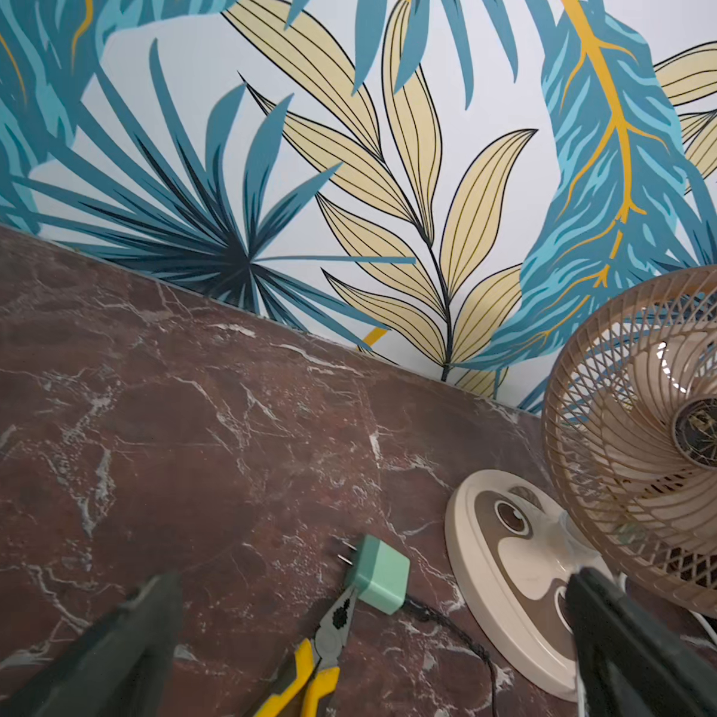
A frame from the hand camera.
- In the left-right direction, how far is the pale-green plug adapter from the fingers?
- Should be 0.6cm to the right.
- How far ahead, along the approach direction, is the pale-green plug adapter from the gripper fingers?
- It's 15.5cm.
